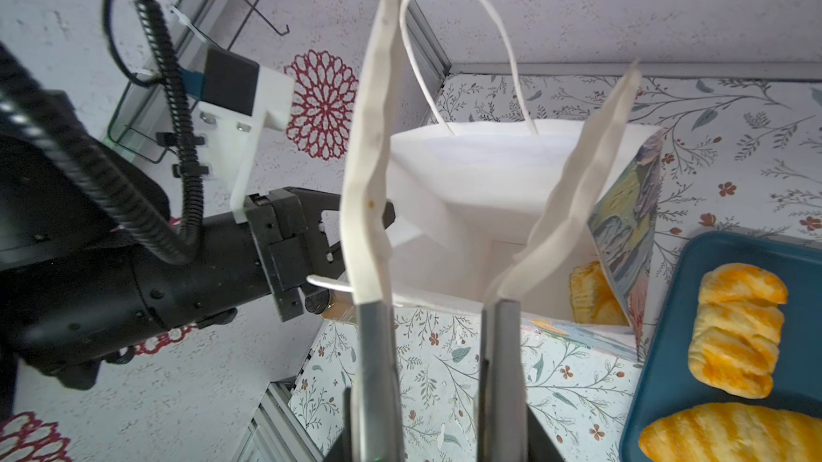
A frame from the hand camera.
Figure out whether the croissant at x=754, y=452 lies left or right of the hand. right
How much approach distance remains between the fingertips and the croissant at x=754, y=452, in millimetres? 88
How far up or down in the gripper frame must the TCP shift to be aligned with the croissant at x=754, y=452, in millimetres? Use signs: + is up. -171
